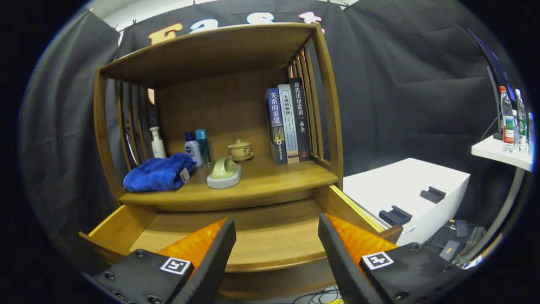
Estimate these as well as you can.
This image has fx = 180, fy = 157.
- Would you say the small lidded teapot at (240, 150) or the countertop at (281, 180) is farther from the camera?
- the small lidded teapot
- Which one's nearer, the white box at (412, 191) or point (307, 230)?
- point (307, 230)
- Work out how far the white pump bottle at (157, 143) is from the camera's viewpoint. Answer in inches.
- 21.2 inches
